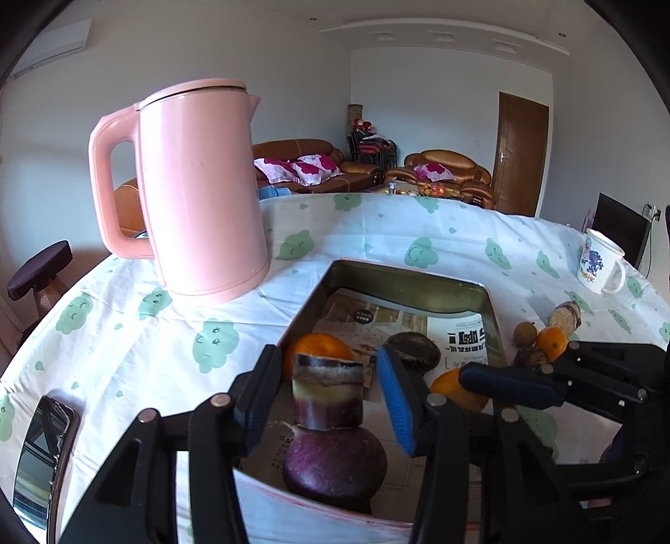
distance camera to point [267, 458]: 126 millimetres.
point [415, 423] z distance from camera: 68 millimetres.
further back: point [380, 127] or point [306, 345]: Point [380, 127].
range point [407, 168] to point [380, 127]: 1170 millimetres.
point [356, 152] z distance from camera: 3696 millimetres.
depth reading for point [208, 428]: 62 millimetres.
